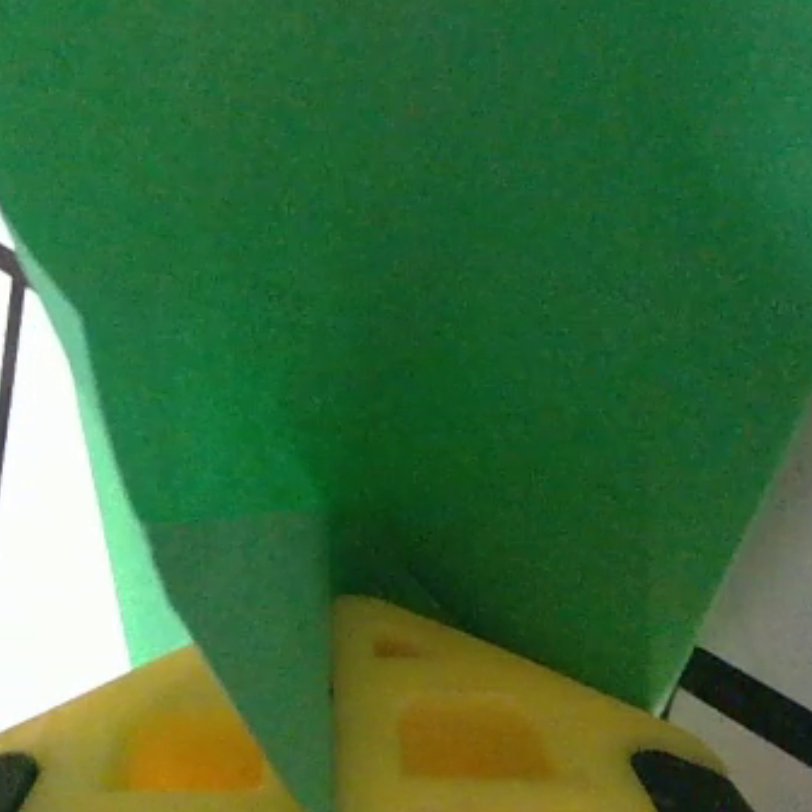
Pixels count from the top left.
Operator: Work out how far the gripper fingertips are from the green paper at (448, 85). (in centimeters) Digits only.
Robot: 5.5
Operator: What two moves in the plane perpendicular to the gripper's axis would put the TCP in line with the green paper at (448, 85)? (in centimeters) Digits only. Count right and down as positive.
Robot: [0.9, -5.4]
